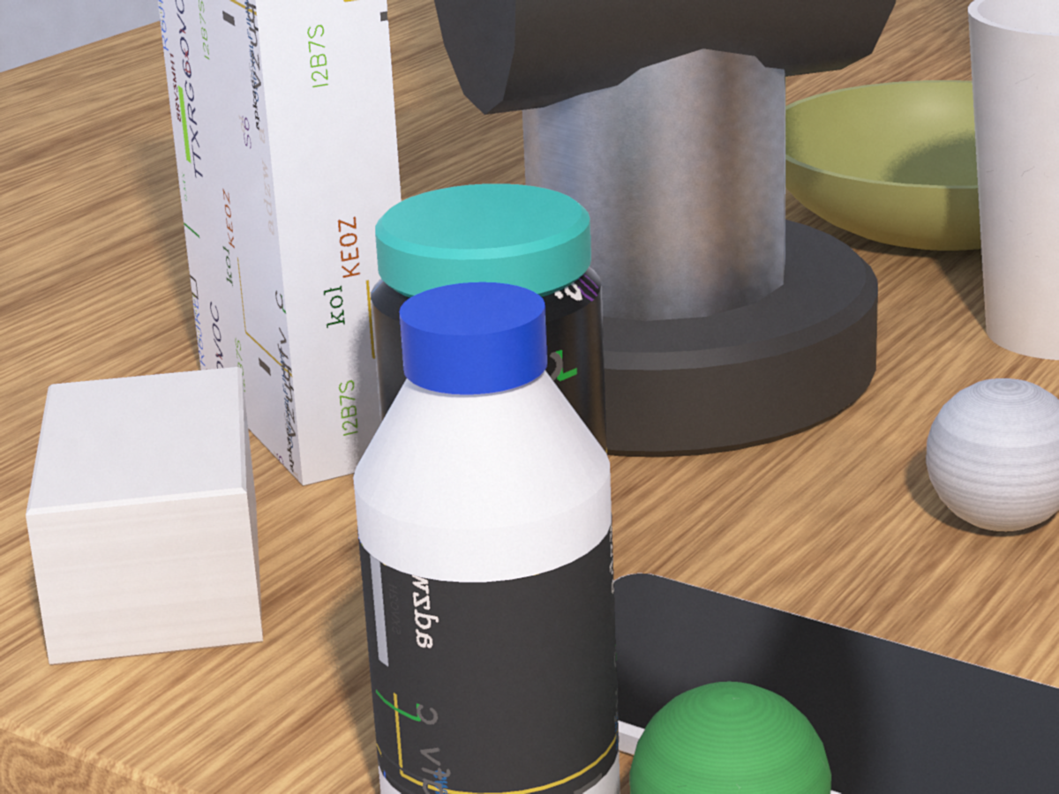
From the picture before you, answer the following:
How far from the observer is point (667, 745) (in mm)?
434

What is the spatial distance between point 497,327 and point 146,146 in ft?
1.93

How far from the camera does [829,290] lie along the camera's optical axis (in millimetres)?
671

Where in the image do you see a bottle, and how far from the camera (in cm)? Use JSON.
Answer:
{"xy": [487, 562], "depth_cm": 42.5}

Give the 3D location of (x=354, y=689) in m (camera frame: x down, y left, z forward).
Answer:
(0.074, 0.044, 0.528)

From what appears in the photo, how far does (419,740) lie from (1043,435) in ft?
0.69

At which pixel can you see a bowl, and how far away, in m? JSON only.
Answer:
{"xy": [893, 151], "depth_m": 0.872}

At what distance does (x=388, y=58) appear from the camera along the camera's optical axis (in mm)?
600

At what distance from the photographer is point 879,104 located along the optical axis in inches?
34.50

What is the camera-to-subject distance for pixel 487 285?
0.44m

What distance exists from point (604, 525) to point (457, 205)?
13.2 centimetres

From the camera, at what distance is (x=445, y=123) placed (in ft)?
3.25

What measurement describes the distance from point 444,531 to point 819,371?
25.1 cm

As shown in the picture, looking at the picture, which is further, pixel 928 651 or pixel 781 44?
pixel 781 44

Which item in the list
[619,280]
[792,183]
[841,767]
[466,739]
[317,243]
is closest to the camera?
[466,739]

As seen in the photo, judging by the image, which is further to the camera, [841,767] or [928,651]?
[928,651]

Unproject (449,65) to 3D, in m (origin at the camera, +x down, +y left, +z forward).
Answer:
(-0.172, 0.041, 1.085)

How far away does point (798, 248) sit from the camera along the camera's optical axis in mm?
708

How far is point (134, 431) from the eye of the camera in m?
0.57
